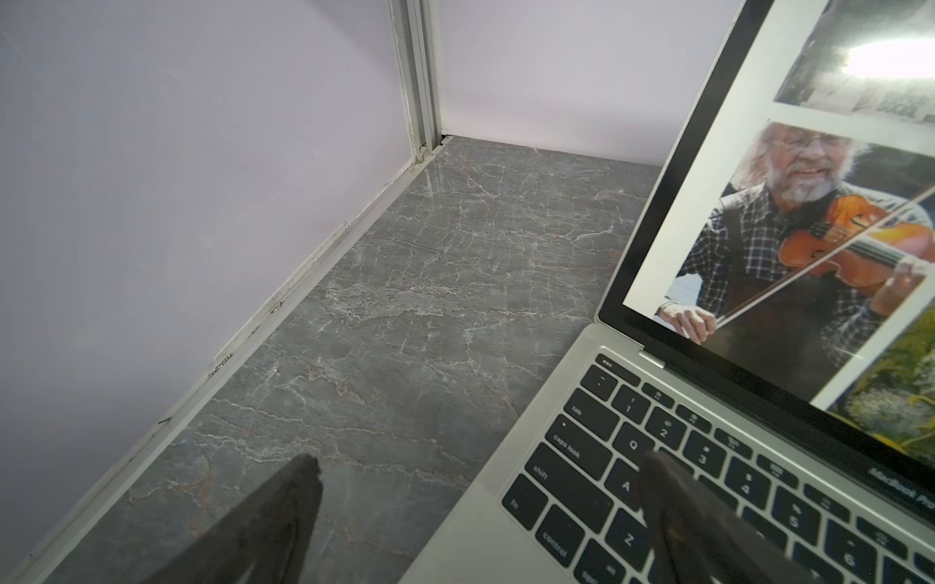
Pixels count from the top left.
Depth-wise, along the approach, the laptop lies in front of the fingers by 2.9 inches.
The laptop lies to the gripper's right.
